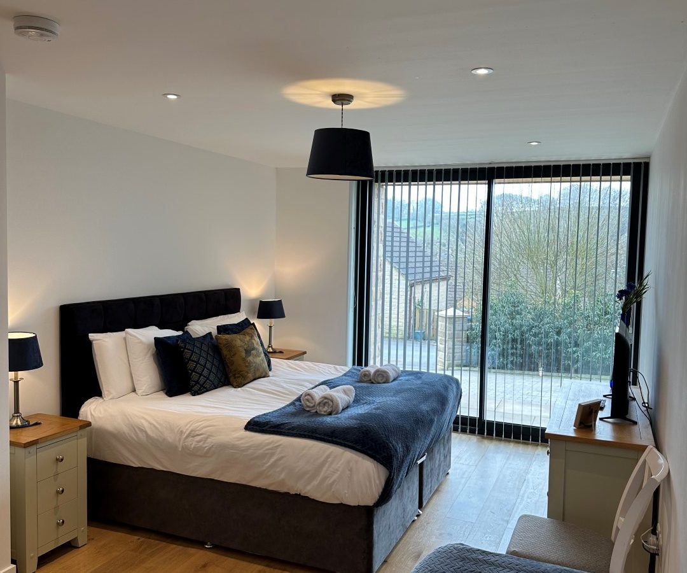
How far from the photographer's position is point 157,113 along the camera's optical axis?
388 cm

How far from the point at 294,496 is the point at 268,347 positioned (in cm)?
291

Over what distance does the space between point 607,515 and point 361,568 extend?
125cm

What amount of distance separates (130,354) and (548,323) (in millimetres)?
3516

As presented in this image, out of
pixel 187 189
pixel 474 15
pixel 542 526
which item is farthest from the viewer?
pixel 187 189

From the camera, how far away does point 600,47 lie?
245 centimetres

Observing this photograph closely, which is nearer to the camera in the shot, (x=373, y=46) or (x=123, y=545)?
(x=373, y=46)

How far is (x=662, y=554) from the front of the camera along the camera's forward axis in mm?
2572

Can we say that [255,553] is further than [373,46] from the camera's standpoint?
Yes

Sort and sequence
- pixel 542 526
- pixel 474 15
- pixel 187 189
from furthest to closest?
pixel 187 189, pixel 542 526, pixel 474 15

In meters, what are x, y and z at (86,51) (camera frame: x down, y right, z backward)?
(-0.99, -1.08, -2.63)

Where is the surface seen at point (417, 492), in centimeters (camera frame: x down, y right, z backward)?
(132, 48, -402)

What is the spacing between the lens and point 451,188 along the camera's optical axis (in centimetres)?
583

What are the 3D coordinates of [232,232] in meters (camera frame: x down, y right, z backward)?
(-0.50, -1.02, -5.78)

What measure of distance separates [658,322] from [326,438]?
195cm

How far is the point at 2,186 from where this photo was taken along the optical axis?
9.75 feet

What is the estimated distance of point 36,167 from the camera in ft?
12.4

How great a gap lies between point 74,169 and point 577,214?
157 inches

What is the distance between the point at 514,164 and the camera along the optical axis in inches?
219

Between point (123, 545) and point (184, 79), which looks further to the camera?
point (123, 545)

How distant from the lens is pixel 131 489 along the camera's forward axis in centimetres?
374

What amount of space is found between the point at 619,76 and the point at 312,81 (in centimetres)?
143

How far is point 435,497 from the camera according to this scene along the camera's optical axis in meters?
4.41
